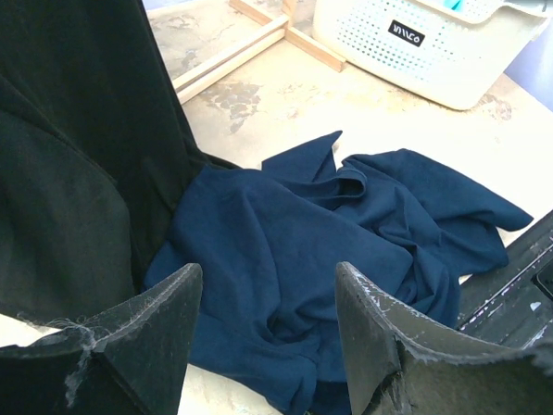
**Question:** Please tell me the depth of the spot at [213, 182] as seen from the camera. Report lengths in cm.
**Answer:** About 45.0 cm.

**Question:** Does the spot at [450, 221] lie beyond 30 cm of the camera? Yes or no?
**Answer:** Yes.

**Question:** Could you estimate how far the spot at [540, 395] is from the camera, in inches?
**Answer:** About 1.4 in.

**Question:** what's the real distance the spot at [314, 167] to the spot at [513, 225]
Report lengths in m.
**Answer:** About 0.274 m.

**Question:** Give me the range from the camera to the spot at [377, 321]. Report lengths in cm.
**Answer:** About 8.5 cm.

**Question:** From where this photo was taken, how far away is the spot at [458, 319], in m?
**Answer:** About 0.441 m.

